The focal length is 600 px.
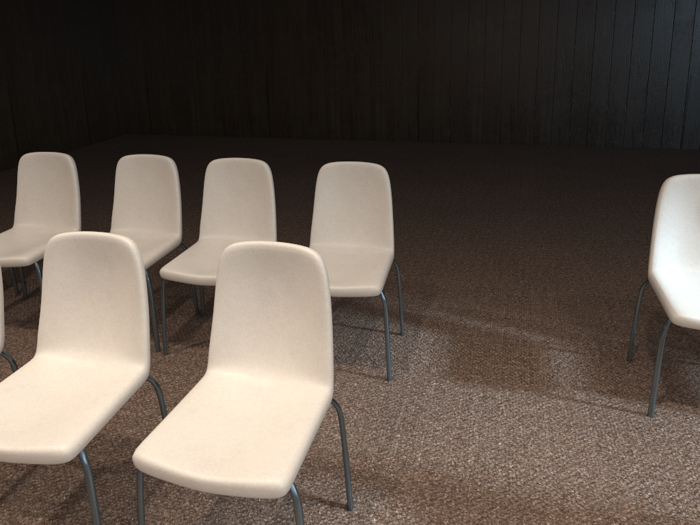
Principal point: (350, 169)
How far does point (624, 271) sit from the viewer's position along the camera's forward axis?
382 centimetres

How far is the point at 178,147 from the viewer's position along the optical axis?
317 inches

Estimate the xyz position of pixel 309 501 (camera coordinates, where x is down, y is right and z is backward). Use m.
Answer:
(1.12, -0.14, -2.03)

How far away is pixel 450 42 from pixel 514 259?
4.26 m

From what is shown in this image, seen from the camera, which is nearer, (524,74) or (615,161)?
(615,161)

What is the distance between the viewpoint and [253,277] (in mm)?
1954

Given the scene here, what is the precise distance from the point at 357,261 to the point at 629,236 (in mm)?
2536

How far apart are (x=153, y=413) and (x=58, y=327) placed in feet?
2.17

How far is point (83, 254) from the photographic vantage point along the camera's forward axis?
2.07m

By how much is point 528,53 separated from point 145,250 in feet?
19.0

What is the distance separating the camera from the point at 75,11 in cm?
802

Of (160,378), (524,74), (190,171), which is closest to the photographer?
(160,378)

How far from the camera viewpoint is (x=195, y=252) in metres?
3.02

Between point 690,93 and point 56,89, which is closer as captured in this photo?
point 690,93

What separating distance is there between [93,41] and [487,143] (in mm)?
5614

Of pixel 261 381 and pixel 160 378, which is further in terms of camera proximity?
pixel 160 378

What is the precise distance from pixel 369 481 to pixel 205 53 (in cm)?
734

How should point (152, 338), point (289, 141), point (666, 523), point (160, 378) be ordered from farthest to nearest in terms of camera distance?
1. point (289, 141)
2. point (152, 338)
3. point (160, 378)
4. point (666, 523)

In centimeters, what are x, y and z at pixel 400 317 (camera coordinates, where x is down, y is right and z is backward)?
(75, 26, -306)

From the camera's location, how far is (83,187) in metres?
6.15

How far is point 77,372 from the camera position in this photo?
2015mm

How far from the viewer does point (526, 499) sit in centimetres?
202

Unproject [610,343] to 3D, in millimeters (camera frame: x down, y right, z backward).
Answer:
(861, 1294, -2972)
